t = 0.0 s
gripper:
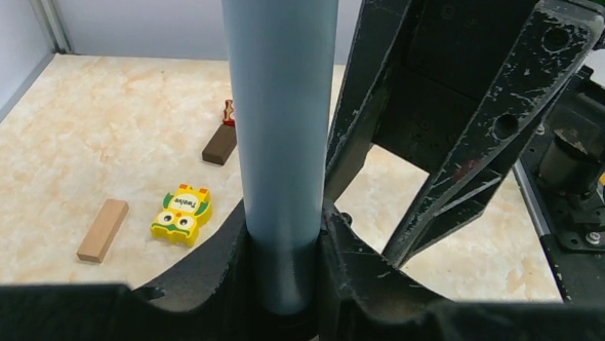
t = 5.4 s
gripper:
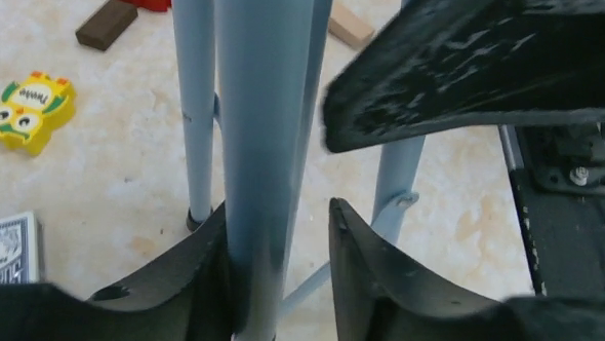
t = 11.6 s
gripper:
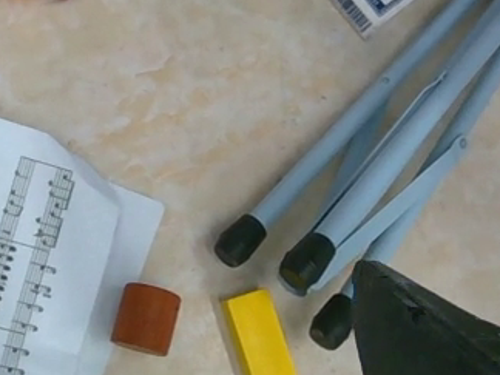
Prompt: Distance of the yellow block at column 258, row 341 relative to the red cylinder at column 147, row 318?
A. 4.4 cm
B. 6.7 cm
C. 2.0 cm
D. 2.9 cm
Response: B. 6.7 cm

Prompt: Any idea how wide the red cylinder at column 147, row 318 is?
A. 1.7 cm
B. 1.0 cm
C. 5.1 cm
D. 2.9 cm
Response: D. 2.9 cm

